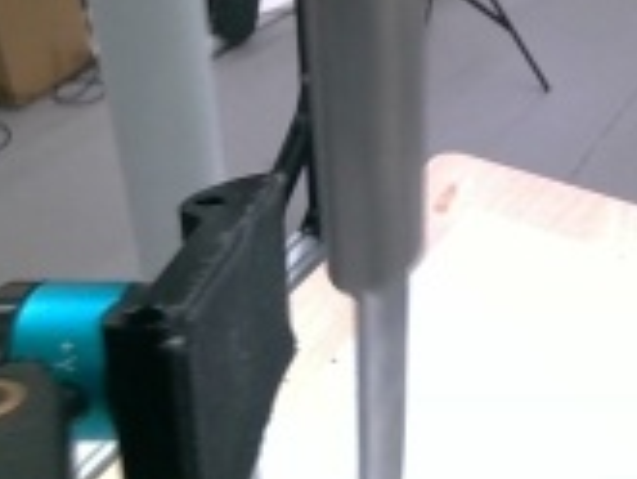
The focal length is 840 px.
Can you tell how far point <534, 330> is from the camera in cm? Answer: 55.2
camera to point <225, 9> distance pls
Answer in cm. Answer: 236.5
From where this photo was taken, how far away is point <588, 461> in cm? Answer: 46.5
